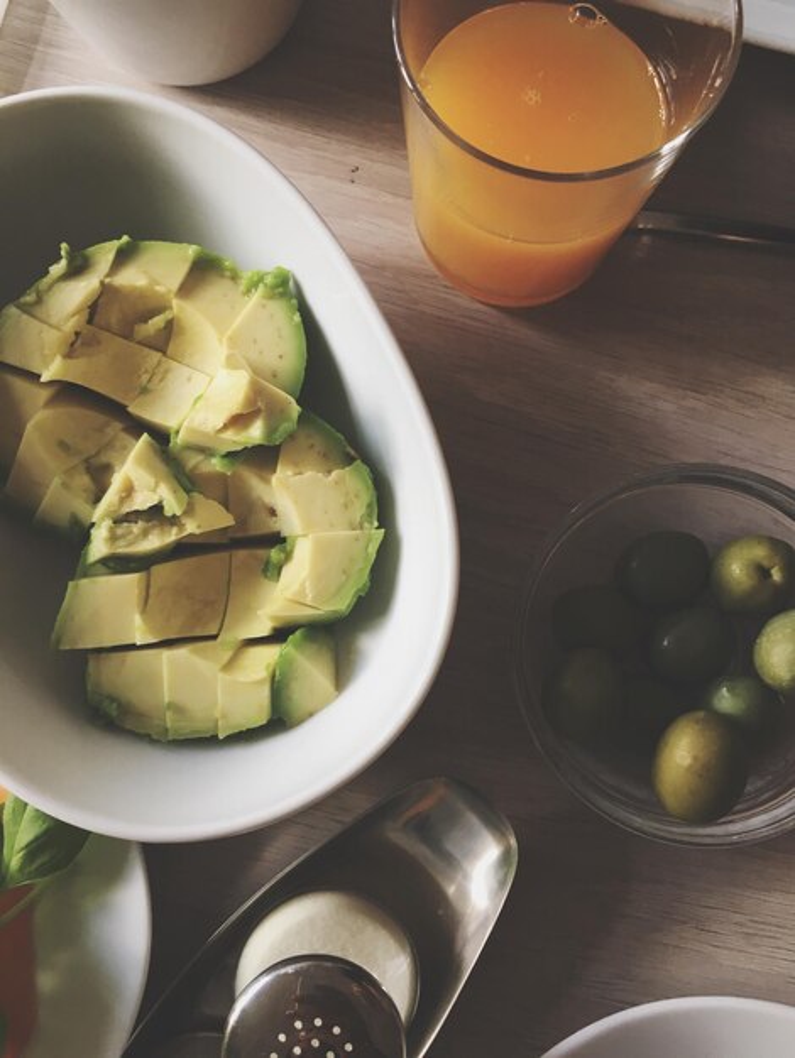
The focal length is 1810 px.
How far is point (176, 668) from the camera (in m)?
0.435
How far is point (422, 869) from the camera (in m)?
0.478
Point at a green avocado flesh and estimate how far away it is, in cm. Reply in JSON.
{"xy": [213, 685], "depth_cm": 43.7}
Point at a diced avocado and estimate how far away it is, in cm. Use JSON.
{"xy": [154, 531], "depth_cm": 43.9}
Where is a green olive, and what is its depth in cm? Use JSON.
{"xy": [699, 768], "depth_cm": 45.0}
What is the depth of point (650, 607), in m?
0.473
